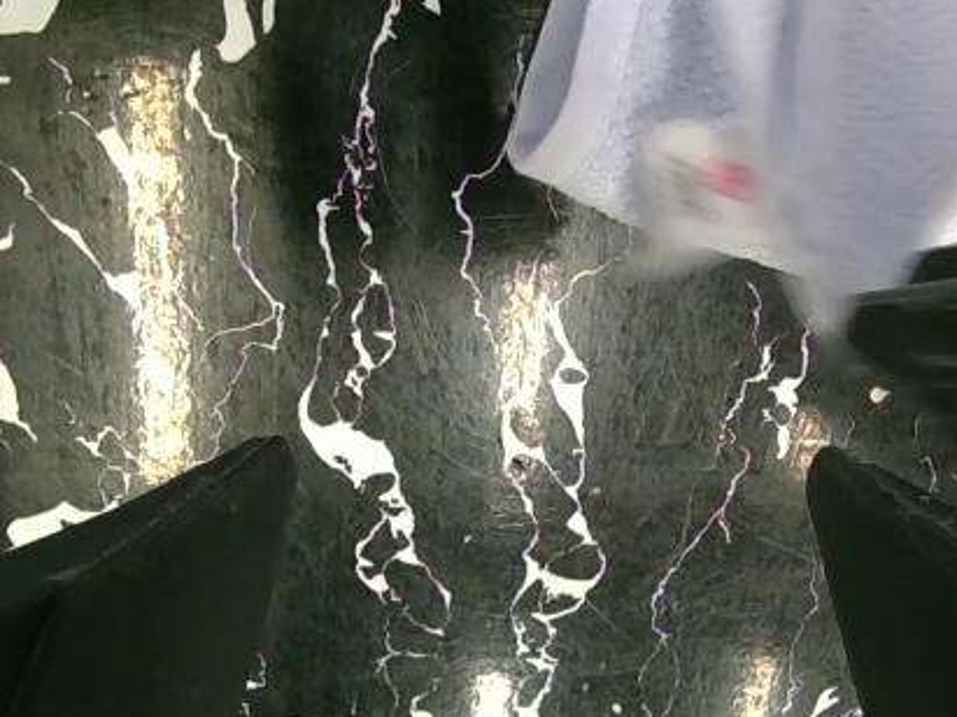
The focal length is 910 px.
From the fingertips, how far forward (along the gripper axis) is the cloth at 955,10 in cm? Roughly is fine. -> 13
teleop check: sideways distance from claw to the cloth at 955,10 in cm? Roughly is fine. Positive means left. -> -10
